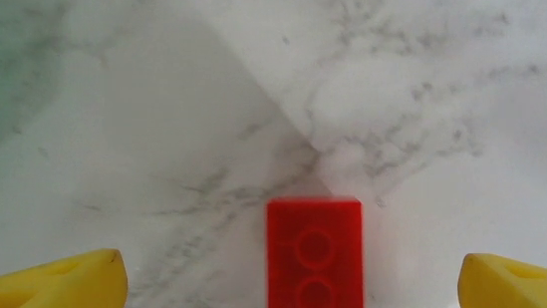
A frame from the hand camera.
lateral correction for the small red two-stud plastic brick seen at (314, 273):
right 0.3 inches
the small red two-stud plastic brick seen at (314, 273) approach depth from the jaw tips:
1.0 inches
